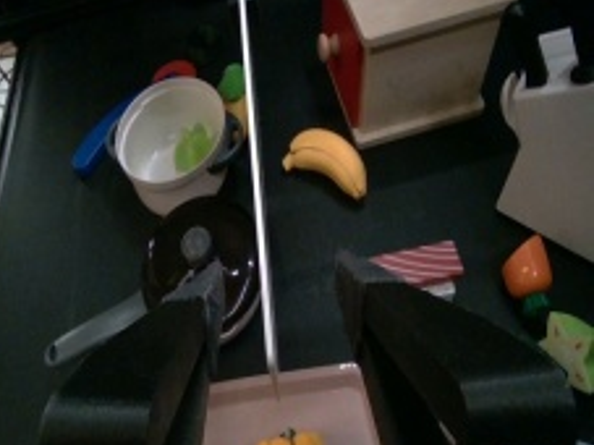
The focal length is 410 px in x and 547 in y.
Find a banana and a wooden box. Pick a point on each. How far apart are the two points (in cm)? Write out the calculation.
Banana: at (312, 150), depth: about 41.7 cm
Wooden box: at (414, 6), depth: about 36.8 cm
Difference in the image plane: about 12.5 cm
Depth difference = 41.7 - 36.8 = 4.9 cm
Total distance = sqrt(difference in the image plane^2 + depth difference^2) = sqrt(12.5^2 + 4.9^2) = 13.4 cm
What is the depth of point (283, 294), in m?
0.374
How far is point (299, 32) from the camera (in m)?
0.563
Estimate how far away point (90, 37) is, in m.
0.627
